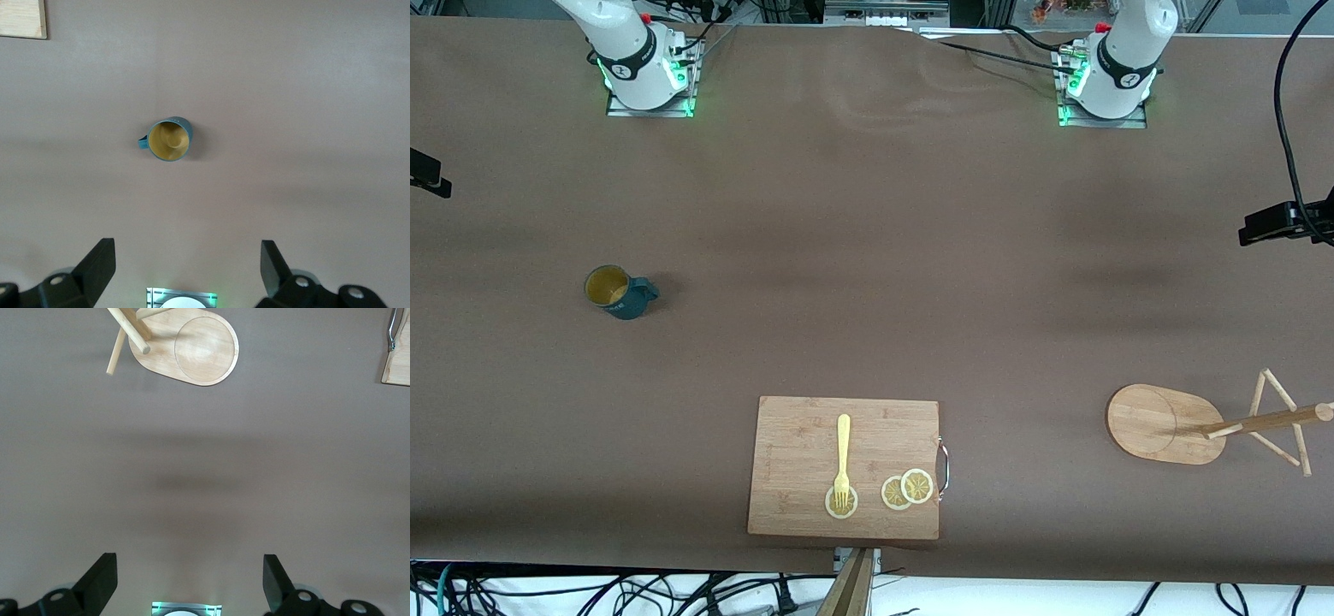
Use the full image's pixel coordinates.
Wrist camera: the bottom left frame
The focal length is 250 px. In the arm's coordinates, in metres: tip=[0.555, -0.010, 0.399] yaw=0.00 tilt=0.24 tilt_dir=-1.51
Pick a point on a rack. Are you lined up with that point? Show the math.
Rack: at (193, 349)
Going straight down, the gripper lands at: (199, 432)
Offset right in the image: about -0.007 m
Offset up in the image: about 0.169 m
Image right, in the arm's axes = (cos(yaw), sin(yaw)) = (cos(0.00), sin(0.00)) = (1.000, 0.000)
Image up, in the arm's axes = (-sin(yaw), cos(yaw)) = (0.000, 1.000)
Move = offset right * image right + offset up * image up = -0.007 * (1.000, 0.000) + 0.169 * (0.000, 1.000) = (-0.007, 0.169) m
Target = tip + move = (0.555, -0.010) + (-0.007, 0.169) = (0.548, 0.159) m
Length of the move = sqrt((-0.007)^2 + 0.169^2) = 0.169 m
Lined up (within 0.02 m)? 0.169 >= 0.02, so no
